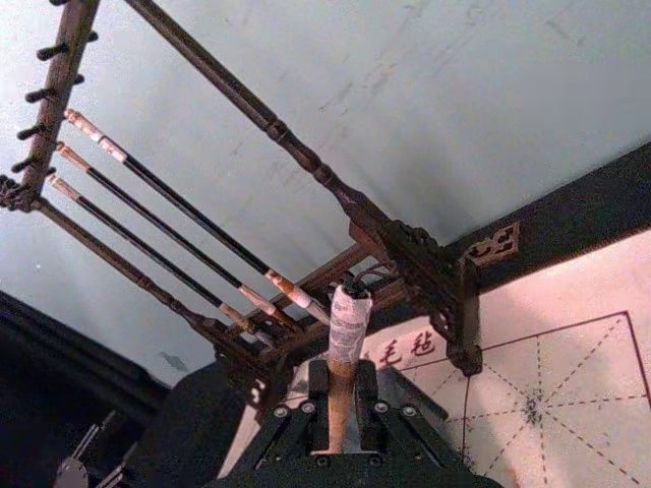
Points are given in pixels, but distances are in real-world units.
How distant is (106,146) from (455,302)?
27.4cm

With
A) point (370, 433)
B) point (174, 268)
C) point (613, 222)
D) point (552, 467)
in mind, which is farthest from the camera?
point (174, 268)

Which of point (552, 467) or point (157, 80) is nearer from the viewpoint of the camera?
point (552, 467)

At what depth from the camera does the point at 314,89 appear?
1.123 feet

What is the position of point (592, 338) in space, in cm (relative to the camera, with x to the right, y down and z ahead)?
(15.0, 5.2, 22.1)

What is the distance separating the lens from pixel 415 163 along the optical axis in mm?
361

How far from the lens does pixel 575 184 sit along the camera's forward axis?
0.318 m

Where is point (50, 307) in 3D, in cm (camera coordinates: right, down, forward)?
(-58.9, 13.7, 85.8)

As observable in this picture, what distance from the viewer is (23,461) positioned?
2.639 feet

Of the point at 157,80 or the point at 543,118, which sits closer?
the point at 543,118

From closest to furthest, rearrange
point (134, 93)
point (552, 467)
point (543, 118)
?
point (552, 467) → point (543, 118) → point (134, 93)

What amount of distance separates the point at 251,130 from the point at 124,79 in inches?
5.44

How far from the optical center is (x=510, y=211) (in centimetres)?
36.3

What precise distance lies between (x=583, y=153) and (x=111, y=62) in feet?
1.407

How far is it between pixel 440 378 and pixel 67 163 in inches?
19.65

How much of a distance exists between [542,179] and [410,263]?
0.498ft

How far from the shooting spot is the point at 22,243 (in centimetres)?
69.6

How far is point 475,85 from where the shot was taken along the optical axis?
301mm

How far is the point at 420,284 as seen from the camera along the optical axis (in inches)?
10.85

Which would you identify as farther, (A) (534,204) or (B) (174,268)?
(B) (174,268)

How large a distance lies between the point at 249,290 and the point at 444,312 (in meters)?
0.165

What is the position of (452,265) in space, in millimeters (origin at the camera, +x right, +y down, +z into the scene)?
(103, 17, 318)

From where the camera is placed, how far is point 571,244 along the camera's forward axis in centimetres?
27.8
